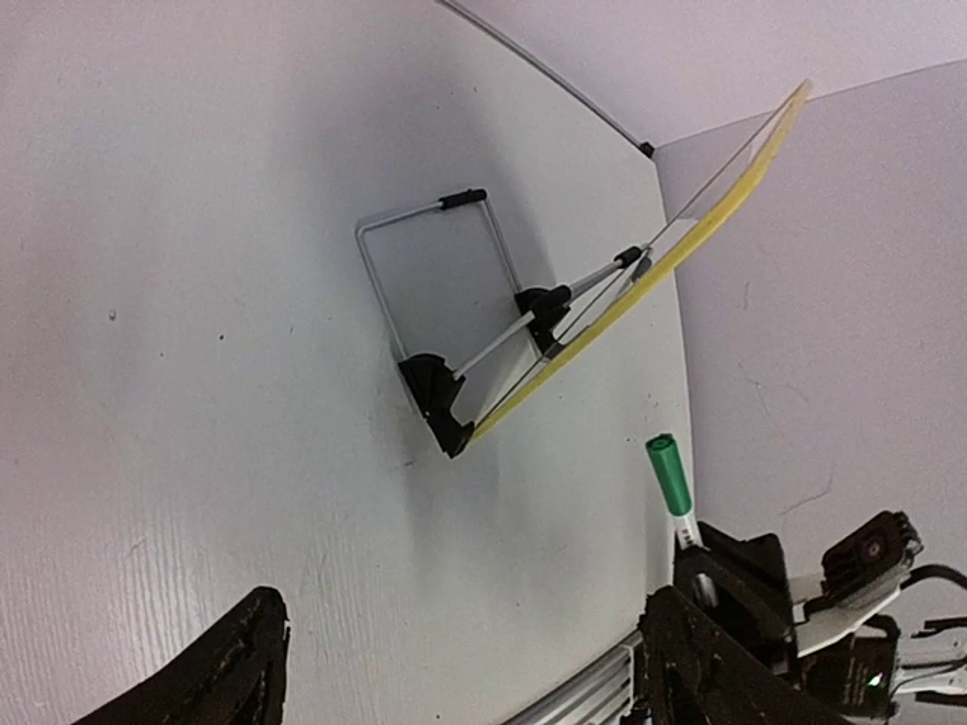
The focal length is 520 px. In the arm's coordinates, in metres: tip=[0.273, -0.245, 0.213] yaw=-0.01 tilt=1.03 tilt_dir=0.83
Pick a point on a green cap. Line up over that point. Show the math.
Green cap: pixel (662, 449)
Where the gripper would land: (174, 518)
Offset right in the image ≈ 0.115 m
Offset up in the image ≈ 0.037 m
Image right, in the arm's axes = (cos(yaw), sin(yaw)) = (cos(-0.01), sin(-0.01)) = (1.000, -0.010)
Image up, in the arm's axes = (-sin(yaw), cos(yaw)) = (0.010, 1.000)
Move = offset right × image right + offset up × image up = 0.115 × (1.000, -0.010) + 0.037 × (0.010, 1.000) = (0.115, 0.036) m
New position = tip + move = (0.273, -0.245) + (0.115, 0.036) = (0.388, -0.209) m
Distance to move = √(0.115² + 0.036²) = 0.121 m
Already lined up (within 0.02 m)? 0.121 ≥ 0.02, so no
